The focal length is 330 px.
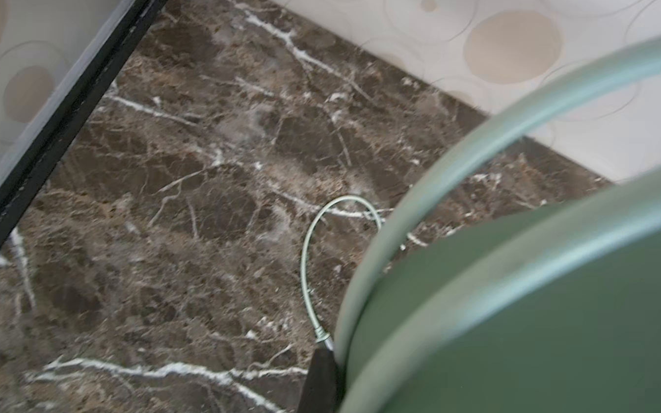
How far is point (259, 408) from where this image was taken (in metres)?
0.33

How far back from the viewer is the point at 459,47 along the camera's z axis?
1.279ft

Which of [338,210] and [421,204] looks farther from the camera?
[338,210]

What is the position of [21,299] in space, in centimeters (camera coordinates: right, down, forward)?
(-26.3, 7.3, 29.8)

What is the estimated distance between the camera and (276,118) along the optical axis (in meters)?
0.38

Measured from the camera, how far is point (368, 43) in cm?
43.1

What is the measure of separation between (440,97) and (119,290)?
0.43m

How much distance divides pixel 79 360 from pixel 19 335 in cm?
5.0

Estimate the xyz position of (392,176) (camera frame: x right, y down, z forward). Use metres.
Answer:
(0.078, -0.036, 0.406)

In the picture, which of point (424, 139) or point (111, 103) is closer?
point (111, 103)

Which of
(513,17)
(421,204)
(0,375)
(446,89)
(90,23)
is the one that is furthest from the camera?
(446,89)

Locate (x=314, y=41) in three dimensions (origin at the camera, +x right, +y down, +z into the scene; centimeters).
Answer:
(-2.0, -20.2, 41.7)

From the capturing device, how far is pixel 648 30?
0.30m

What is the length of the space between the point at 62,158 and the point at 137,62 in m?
0.12

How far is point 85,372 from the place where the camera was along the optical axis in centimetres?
29.9

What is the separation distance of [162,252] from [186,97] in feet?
0.52

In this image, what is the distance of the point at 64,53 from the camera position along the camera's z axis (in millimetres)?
359

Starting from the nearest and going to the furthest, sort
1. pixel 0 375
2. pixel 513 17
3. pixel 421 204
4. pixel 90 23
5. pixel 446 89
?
1. pixel 421 204
2. pixel 0 375
3. pixel 513 17
4. pixel 90 23
5. pixel 446 89

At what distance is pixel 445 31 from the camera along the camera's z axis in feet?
1.24

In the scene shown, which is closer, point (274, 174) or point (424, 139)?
point (274, 174)

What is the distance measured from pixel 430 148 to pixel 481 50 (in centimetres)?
12.6

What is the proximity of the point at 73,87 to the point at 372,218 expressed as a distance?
0.37m

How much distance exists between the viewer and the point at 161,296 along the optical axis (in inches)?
12.72
